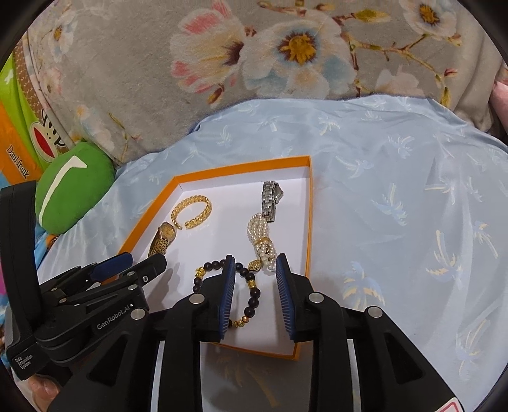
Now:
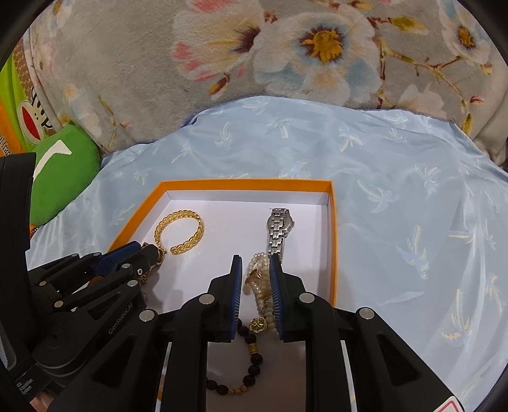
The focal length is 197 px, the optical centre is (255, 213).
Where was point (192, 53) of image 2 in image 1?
[189, 69]
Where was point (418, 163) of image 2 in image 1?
[392, 135]
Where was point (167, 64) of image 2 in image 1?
[169, 80]
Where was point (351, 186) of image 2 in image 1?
[331, 160]
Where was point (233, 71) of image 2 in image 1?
[226, 81]
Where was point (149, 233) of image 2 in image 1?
[166, 218]
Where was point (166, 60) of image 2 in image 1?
[167, 77]
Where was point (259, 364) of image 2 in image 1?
[257, 297]
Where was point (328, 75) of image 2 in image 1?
[307, 74]
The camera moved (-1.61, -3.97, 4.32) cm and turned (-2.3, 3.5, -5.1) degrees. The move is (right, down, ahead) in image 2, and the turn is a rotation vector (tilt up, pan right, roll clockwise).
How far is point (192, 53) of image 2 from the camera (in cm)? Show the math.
Match in image 1: (189, 69)
Lens distortion: too large to triangulate
Estimated depth: about 24.3 cm
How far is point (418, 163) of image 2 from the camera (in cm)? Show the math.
Match in image 1: (392, 135)
Lens distortion: too large to triangulate
Estimated depth: about 18.3 cm
